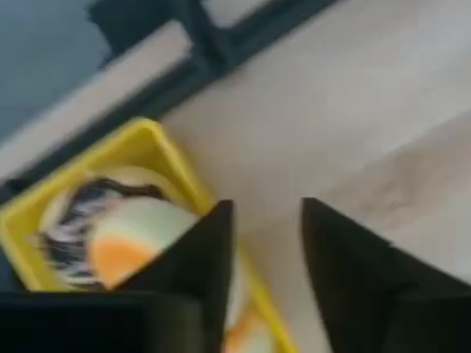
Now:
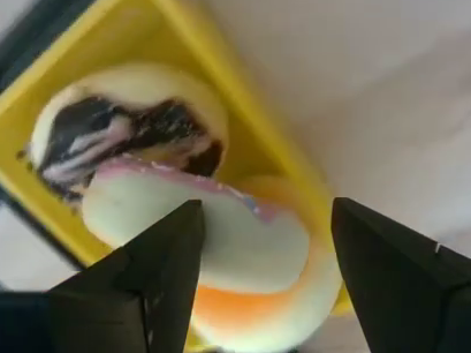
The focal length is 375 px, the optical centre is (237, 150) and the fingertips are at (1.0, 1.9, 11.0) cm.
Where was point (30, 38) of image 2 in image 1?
[59, 162]
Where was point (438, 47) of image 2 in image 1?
[341, 183]
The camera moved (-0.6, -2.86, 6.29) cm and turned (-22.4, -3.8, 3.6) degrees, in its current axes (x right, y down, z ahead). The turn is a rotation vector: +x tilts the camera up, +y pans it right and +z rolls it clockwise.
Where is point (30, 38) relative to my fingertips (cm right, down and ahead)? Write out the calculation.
Same point in image 1: (59, 162)
Lens distortion: small
Corrected for the turn = (59, 162) rotated by (22.4, 3.8, -3.6) degrees = (76, 23)
Shift in x = 76 - 30 = 46 px
Pixels from centre = 76 - 237 = -161 px
Depth = (focal length * move right - pixels from centre * move ahead) / shift = (375 * (-0.6) - (-161) * 6.29) / 46 = (-225 - (-1012.69)) / 46 = 787.69 / 46 = 17.1 cm
Right of the camera ≈ -9.6 cm
Down from the camera ≈ -5.1 cm
From the fingertips = (right, down, depth) - fingertips = (-9.6, -5.1, 17.1) - (1.0, 1.9, 11.0) = (-10.6, -7.0, 6.1) cm
Between the fingers? no
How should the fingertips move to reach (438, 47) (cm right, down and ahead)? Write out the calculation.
Same point in image 1: (341, 183)
Lens distortion: small
Corrected for the turn = (341, 183) rotated by (22.4, 3.8, -3.6) degrees = (371, 24)
Shift in x = 371 - 438 = -67 px
Pixels from centre = 371 - 237 = 134 px
Depth = (focal length * move right - pixels from centre * move ahead) / shift = (375 * (-0.6) - 134 * 6.29) / (-67) = (-225 - 842.86) / (-67) = -1067.86 / (-67) = 15.9 cm
Right of the camera = (x - centre x) * depth / focal length = (438 - 237) * 15.9 / 375 = 8.5 cm
Down from the camera = (y - centre y) * depth / focal length = (47 - 150) * 15.9 / 375 = -4.4 cm
From the fingertips = (right, down, depth) - fingertips = (8.5, -4.4, 15.9) - (1.0, 1.9, 11.0) = (7.5, -6.3, 4.9) cm
Between the fingers? no
